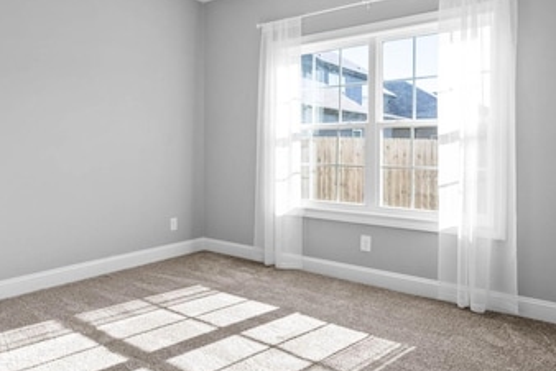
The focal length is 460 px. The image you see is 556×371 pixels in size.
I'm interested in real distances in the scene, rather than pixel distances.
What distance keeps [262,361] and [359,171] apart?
81.2 inches

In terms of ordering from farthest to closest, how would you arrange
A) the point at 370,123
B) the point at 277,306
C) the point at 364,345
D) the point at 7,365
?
the point at 370,123 → the point at 277,306 → the point at 364,345 → the point at 7,365

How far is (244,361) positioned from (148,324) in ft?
2.57

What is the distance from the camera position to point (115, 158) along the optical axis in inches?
163

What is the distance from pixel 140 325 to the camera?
296 cm

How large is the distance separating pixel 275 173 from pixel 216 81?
1293 millimetres

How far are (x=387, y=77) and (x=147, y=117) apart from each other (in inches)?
88.7

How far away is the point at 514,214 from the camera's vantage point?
3275 mm

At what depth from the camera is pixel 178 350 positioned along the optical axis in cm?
265

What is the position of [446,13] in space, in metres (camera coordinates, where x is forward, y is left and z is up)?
(3.44, -1.22, 1.27)

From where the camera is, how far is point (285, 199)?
435 cm

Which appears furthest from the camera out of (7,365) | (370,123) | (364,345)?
(370,123)

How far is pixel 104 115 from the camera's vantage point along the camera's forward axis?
13.1ft

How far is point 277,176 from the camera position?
4360mm

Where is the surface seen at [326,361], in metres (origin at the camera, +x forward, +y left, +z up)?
(2.61, -0.24, -0.93)

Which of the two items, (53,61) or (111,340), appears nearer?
(111,340)

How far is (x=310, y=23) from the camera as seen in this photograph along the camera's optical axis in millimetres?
4224

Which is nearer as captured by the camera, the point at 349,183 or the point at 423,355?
the point at 423,355

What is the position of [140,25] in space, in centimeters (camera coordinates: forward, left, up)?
(424, 133, 155)

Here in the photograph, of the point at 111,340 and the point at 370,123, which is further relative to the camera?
the point at 370,123

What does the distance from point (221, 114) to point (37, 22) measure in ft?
6.70

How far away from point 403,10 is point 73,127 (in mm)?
2876

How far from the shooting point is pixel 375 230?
3.99m
